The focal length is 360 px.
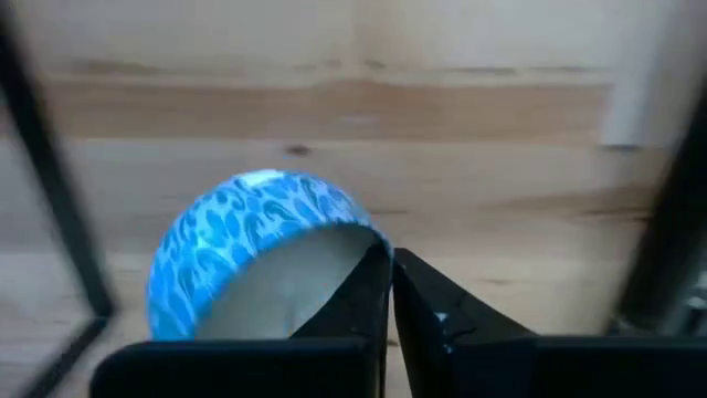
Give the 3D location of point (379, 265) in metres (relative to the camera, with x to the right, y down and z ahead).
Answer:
(0.005, 0.017, 0.090)

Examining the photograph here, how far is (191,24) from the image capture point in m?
0.102

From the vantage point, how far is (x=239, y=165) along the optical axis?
12.0 centimetres

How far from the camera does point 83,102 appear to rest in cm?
11.0

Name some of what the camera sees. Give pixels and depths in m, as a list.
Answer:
- blue-patterned cup (260, 243): 0.089 m

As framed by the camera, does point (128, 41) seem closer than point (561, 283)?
Yes

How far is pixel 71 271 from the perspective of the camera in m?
0.137

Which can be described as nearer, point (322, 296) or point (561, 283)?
point (322, 296)

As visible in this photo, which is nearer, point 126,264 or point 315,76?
point 315,76

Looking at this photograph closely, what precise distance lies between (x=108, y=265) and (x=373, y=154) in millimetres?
110

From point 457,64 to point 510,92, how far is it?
1.9 cm

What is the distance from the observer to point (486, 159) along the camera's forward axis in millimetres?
119

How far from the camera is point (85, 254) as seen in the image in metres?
0.133

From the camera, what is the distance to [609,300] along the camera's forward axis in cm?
14.7

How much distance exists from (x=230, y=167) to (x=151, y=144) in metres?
0.026

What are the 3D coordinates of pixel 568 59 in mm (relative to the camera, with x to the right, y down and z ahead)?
(62, -42, 105)

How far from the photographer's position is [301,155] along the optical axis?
0.119m

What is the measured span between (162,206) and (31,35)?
6.1 centimetres
